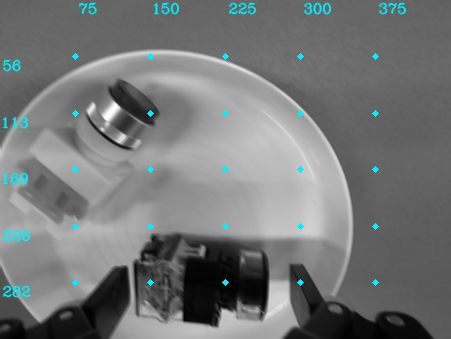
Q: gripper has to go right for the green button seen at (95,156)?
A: No.
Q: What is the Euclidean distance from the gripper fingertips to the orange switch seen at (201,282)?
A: It's 0.031 m.
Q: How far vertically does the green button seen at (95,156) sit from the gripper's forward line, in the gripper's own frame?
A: 0.071 m up relative to the gripper axis.
